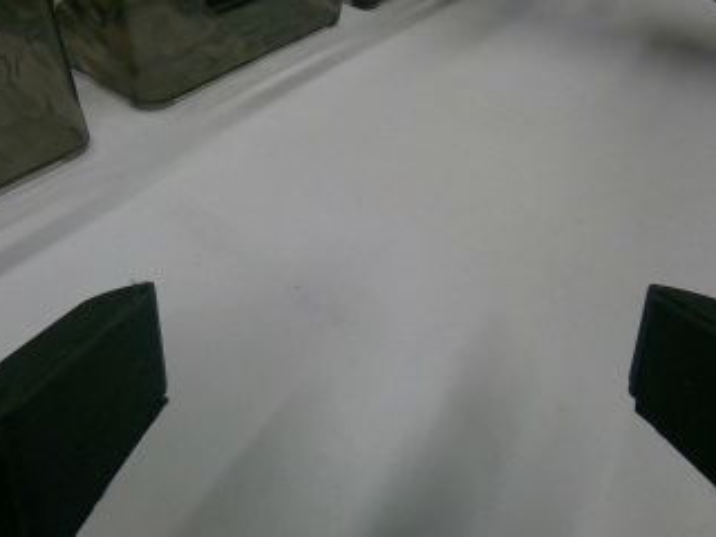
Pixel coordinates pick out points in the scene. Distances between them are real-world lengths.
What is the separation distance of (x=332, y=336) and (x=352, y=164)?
88mm

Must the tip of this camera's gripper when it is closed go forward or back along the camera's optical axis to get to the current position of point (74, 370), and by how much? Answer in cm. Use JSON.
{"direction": "back", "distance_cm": 4.9}

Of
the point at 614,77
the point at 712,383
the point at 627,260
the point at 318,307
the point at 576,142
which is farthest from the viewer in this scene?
the point at 614,77

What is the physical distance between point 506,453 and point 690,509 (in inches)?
2.08

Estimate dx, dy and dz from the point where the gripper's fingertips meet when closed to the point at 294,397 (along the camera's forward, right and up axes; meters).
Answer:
(0.023, -0.026, -0.029)

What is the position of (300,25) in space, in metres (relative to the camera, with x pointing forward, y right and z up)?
(0.263, -0.031, 0.132)

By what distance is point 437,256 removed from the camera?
7.14 inches

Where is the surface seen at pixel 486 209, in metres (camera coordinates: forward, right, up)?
(0.204, 0.054, 0.025)

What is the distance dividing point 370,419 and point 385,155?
0.123 meters

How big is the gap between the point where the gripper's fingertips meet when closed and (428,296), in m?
0.057

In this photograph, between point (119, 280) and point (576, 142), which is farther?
point (576, 142)

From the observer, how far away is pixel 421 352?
0.153 meters

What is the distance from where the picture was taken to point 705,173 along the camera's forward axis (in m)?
0.252

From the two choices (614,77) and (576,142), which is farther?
(614,77)

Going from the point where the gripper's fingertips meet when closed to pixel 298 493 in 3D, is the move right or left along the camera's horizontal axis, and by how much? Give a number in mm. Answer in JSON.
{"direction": "left", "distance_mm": 23}

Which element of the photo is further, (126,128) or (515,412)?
(126,128)

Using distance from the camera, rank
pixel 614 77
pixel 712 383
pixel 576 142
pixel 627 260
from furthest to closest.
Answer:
pixel 614 77, pixel 576 142, pixel 627 260, pixel 712 383

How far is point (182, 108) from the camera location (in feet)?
0.703

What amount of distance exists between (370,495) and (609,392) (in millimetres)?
86

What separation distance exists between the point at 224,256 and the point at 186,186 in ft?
0.125

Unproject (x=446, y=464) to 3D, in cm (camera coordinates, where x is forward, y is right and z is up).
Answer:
(13.1, 2.4, -5.3)

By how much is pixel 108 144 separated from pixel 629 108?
279 mm

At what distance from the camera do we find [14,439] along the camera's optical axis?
0.055m

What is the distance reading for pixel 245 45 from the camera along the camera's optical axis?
0.767ft

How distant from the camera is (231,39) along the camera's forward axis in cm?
22.4

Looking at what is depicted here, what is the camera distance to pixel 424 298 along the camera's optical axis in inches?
6.59

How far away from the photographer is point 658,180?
0.790ft
